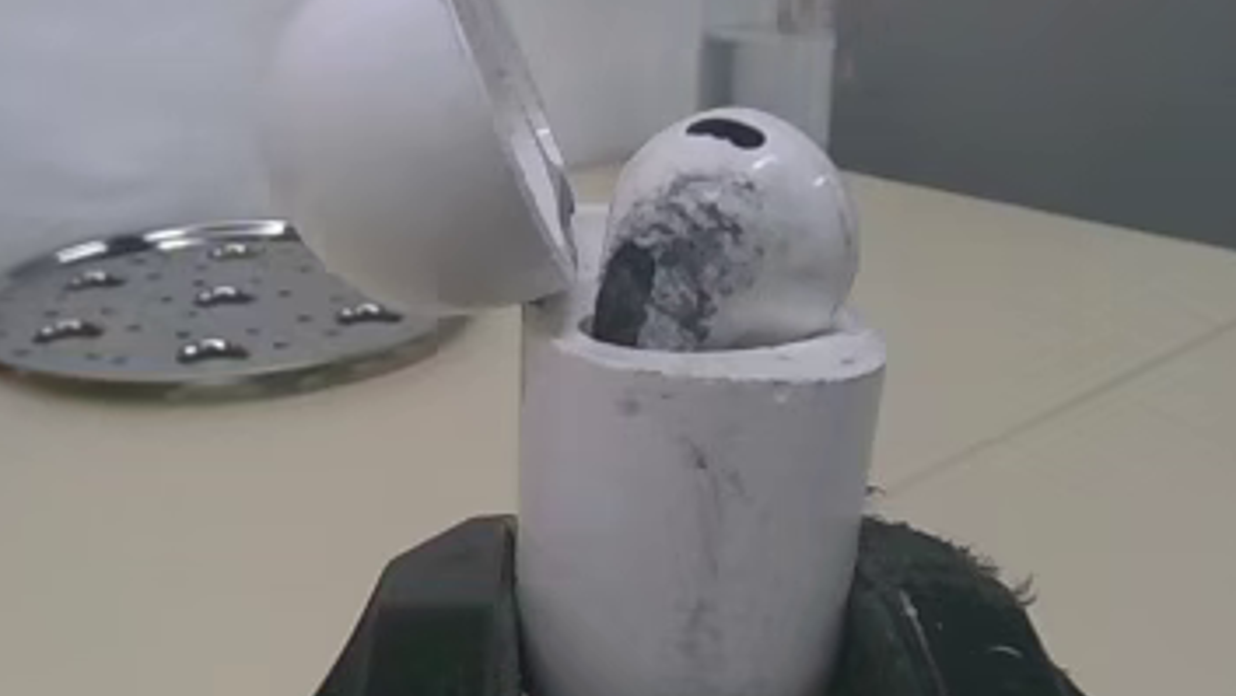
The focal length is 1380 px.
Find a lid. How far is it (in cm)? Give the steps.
Position in the image: (414, 162)
Endpoints: (275, 187), (532, 94)
Size in pixels = sqrt((532 - 275)**2 + (187 - 94)**2) = 273 px
Real size ~ 1.5 cm
Distance from the camera = focal length * real size / size in pixels = 1380 * 1.5 / 273 = 7.6 cm
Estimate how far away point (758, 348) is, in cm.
7.7
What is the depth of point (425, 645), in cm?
7.5
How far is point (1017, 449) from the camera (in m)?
0.448
